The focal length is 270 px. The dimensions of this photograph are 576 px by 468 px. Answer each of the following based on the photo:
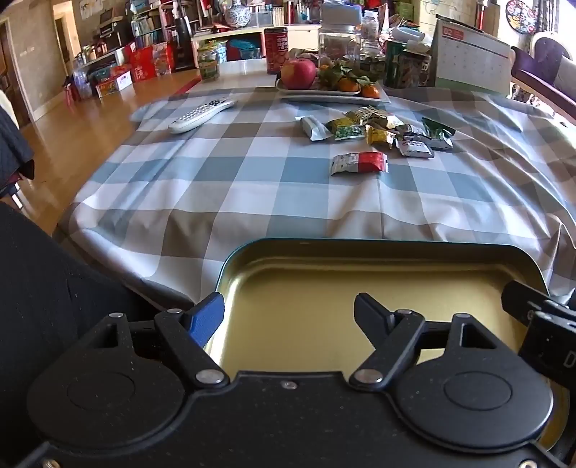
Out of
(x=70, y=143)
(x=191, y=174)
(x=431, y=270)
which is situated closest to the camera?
(x=431, y=270)

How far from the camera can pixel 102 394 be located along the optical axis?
1.73 inches

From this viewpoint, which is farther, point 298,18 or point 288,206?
point 298,18

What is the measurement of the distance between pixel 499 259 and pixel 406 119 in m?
0.358

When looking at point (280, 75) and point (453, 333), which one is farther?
point (280, 75)

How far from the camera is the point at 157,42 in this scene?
2.194m

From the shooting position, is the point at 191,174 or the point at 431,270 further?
the point at 191,174

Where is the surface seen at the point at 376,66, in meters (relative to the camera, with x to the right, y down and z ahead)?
(0.252, -0.499, 0.651)

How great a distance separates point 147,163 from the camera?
0.401 meters

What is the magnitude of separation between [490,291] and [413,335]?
207 millimetres

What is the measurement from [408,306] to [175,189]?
0.315m

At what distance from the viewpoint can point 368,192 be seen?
301mm

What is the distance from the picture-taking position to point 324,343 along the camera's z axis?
0.194 m

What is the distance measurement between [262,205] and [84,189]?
12.75 inches

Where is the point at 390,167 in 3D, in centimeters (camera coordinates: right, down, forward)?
(14.1, -9.6, 35.8)

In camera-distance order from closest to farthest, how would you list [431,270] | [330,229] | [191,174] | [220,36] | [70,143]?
[431,270] → [330,229] → [191,174] → [70,143] → [220,36]

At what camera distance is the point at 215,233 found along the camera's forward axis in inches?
11.29

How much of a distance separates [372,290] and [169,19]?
3.336 m

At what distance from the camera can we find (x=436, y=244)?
21.2 centimetres

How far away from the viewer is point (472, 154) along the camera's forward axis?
386 millimetres

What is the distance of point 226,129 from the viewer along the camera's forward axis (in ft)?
1.511

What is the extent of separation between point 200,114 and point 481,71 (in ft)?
2.272

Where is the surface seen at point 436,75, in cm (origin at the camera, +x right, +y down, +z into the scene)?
(35.1, -38.7, 49.6)
